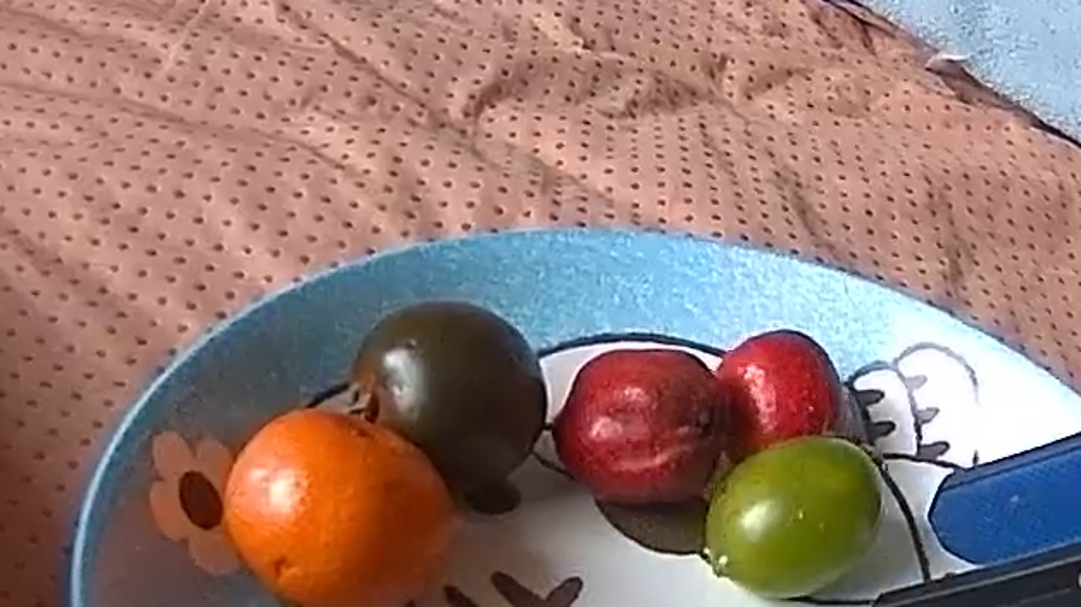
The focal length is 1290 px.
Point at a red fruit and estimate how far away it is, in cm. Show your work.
Position in the image: (640, 418)
Edge pixels: (554, 426), (723, 426)
Size in pixels = 723 - 554 = 169 px
Real size ≈ 3.2 cm
Depth = focal length × real size / size in pixels = 1290 × 3.2 / 169 = 24.4 cm
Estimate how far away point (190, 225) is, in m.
0.30
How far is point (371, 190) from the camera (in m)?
0.31
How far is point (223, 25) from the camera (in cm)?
36.8
